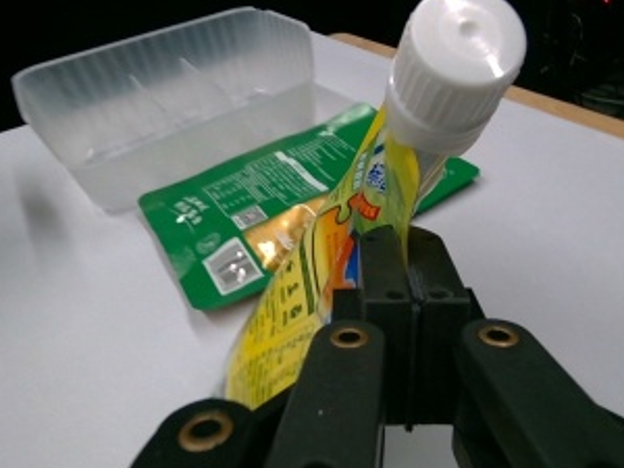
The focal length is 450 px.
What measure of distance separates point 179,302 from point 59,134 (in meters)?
0.249

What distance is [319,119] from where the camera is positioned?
1.524 feet

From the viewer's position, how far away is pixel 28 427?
255mm

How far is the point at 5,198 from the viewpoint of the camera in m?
0.445

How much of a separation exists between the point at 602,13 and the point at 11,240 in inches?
81.56

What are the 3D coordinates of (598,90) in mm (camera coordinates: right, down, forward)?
(1179, -593, 1737)

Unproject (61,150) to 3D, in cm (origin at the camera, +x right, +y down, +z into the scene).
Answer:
(-21.6, -7.3, 41.7)

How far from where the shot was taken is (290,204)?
33.8 centimetres

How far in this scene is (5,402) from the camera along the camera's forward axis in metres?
0.271

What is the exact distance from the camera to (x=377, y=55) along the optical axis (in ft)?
1.925

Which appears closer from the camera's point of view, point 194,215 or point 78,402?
point 78,402

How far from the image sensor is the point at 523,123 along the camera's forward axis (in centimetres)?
39.6

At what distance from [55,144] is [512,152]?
0.381 meters

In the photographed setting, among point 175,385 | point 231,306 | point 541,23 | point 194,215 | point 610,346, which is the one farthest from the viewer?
point 541,23

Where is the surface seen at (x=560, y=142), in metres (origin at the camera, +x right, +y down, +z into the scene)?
(0.212, -0.078, 0.363)

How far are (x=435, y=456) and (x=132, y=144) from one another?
424mm

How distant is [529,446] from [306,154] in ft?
1.173

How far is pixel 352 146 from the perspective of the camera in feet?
1.307

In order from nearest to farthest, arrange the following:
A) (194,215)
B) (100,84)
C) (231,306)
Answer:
(231,306) < (194,215) < (100,84)

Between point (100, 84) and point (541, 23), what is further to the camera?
point (541, 23)

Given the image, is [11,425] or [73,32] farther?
[73,32]

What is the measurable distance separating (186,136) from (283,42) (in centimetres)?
15.5

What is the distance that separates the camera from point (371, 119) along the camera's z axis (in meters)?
0.424
